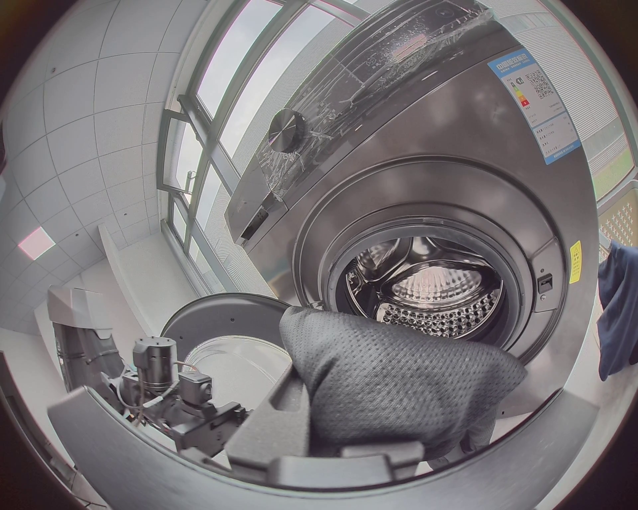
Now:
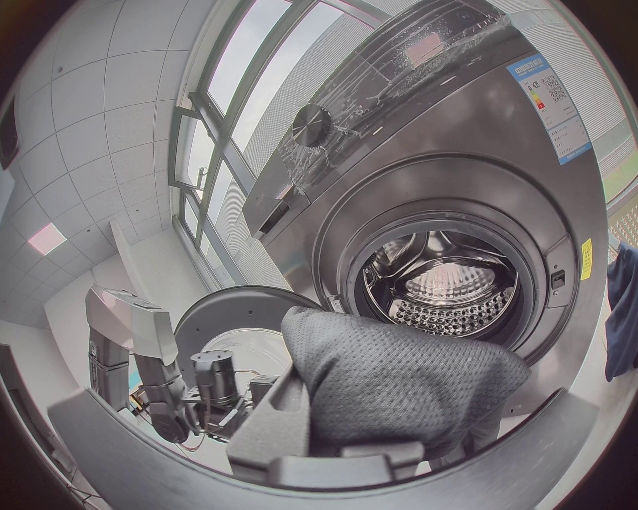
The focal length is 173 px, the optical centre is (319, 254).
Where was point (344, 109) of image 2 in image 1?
[318, 113]
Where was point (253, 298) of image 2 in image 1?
[235, 306]
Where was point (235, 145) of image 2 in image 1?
[223, 149]
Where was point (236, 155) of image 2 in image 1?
[224, 158]
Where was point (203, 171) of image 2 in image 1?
[192, 174]
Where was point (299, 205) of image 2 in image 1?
[278, 211]
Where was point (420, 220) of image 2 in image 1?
[397, 226]
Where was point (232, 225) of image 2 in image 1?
[221, 229]
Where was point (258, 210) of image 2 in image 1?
[240, 216]
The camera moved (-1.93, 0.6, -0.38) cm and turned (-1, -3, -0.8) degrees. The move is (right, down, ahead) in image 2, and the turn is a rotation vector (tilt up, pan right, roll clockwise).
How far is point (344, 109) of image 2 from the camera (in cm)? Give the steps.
In image 1: (318, 113)
Lens distortion: too large to triangulate
Depth by eye ≈ 16.8 cm
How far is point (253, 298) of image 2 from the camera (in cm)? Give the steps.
In image 1: (235, 306)
Lens distortion: too large to triangulate
Depth by eye ≈ 32.1 cm
